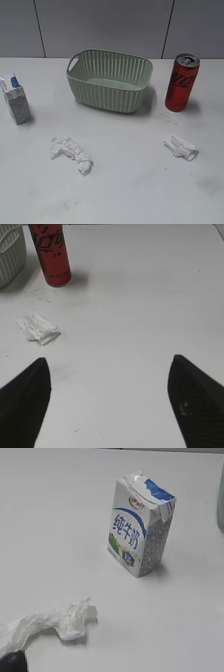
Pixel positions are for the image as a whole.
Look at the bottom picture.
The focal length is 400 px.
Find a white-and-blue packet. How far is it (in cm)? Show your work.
Position in the image: (141, 525)
Edges: (132, 575), (148, 477)
Size in the image = √((148 − 132)² + (575 − 477)²) = 99 px
Actual size ≈ 11.4 cm
Depth = focal length × actual size / size in the image = 400 × 11.4 / 99 = 46.1 cm
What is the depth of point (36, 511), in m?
0.545
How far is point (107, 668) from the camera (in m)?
0.385
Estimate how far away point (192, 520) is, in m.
0.565
